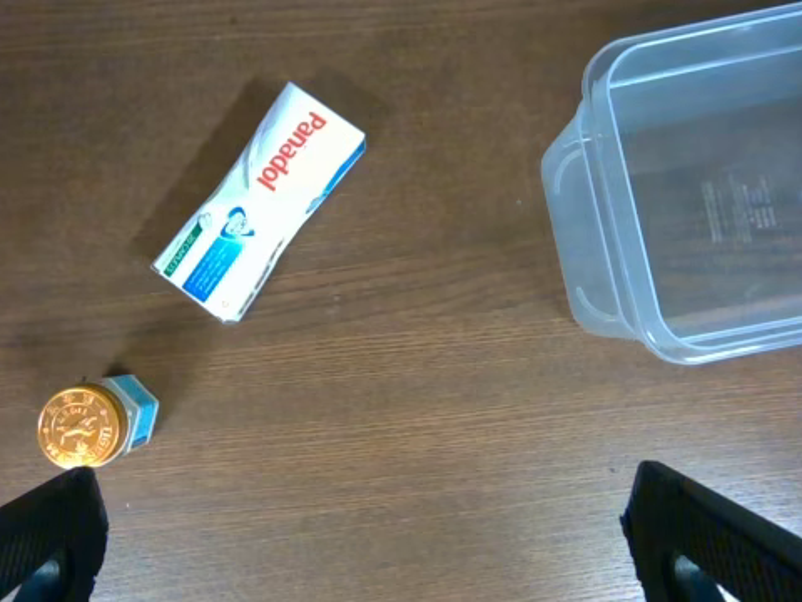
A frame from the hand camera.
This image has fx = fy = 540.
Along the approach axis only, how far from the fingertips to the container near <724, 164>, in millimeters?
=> 247
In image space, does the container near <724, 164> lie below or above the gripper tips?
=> above
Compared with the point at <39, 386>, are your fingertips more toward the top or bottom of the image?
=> bottom
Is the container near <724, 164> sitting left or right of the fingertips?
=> right
